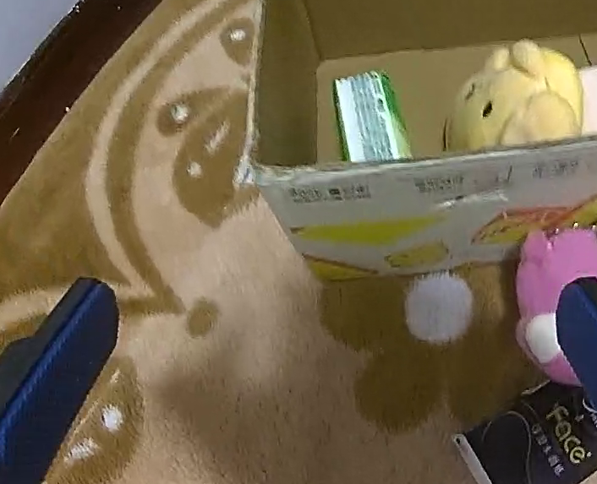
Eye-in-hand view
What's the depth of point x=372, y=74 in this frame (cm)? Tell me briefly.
Looking through the camera, point x=372, y=74 is about 22 cm away.
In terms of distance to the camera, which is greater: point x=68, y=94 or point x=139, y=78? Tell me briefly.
As for point x=68, y=94 and point x=139, y=78, the farther away is point x=68, y=94.
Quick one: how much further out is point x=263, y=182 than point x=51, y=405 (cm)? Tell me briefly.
Relative to the camera, point x=263, y=182 is deeper than point x=51, y=405 by 8 cm.
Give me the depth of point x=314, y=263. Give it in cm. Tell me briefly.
From the lens, point x=314, y=263 is about 23 cm away.
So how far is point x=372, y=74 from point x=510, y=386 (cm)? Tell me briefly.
The distance of point x=372, y=74 from point x=510, y=386 is about 15 cm.
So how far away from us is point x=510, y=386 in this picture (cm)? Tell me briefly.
Point x=510, y=386 lies at roughly 21 cm from the camera.
